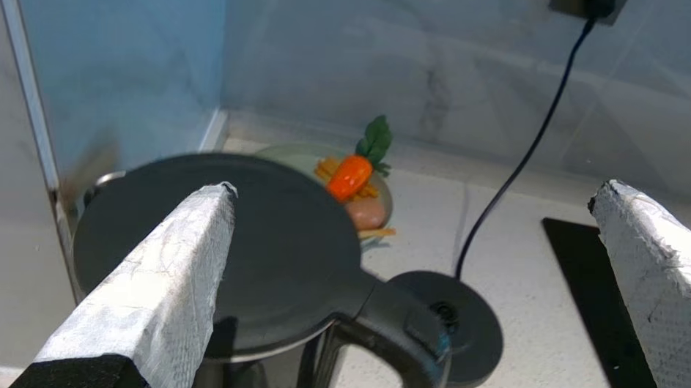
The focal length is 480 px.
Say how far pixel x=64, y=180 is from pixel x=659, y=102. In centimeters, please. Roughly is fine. roughly 72cm
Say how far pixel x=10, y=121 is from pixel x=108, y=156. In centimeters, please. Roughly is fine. roughly 8cm
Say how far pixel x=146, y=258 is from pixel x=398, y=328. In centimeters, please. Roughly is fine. roughly 13cm
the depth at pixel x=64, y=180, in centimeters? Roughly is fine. Around 24cm.
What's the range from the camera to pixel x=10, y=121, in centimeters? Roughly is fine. Roughly 21cm from the viewpoint.
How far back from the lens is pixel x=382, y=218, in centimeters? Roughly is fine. Looks like 57cm.
